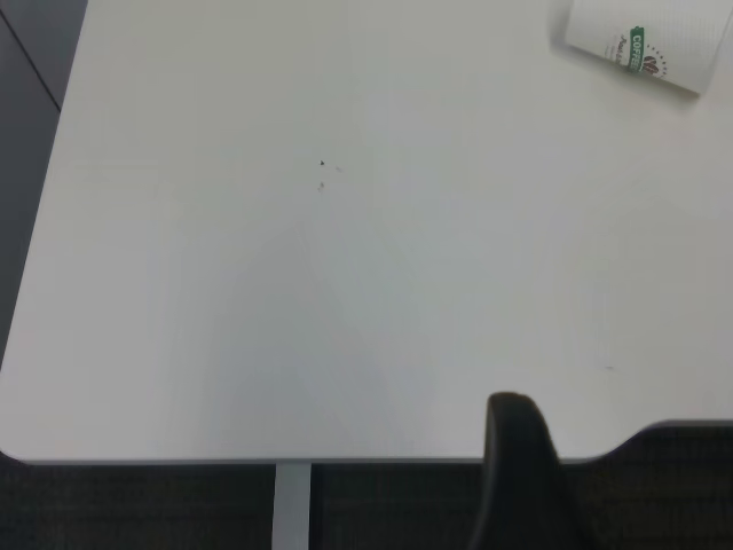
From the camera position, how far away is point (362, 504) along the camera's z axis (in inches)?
48.61

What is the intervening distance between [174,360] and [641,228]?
35.8 centimetres

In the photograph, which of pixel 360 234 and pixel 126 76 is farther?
pixel 126 76

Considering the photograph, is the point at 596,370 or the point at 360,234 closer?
the point at 596,370

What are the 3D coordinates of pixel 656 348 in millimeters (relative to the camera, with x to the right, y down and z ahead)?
(197, 46, 493)

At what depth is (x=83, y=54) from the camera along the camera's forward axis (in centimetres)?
61.6

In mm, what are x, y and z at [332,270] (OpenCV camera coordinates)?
(-31, -9, 521)

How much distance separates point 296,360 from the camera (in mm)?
490

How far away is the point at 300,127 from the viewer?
58.0 cm

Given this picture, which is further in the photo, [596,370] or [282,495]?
[282,495]

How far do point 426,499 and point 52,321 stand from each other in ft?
2.88

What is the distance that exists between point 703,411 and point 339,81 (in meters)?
0.38

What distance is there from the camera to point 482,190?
0.55m

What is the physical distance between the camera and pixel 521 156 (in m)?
0.57

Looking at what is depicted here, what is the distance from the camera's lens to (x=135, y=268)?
52.3 centimetres

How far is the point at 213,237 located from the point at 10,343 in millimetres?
158

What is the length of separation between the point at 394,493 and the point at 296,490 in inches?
6.82

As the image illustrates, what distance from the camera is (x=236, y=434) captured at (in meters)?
0.47

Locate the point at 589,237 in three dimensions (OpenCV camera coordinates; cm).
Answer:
(16.2, -3.5, 53.3)

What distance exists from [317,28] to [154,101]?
0.16 metres

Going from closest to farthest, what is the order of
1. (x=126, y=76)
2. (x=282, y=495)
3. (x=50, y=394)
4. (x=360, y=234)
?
(x=50, y=394) < (x=360, y=234) < (x=126, y=76) < (x=282, y=495)

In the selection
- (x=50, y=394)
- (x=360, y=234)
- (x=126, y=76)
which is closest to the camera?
(x=50, y=394)

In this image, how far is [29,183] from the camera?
3.387 feet
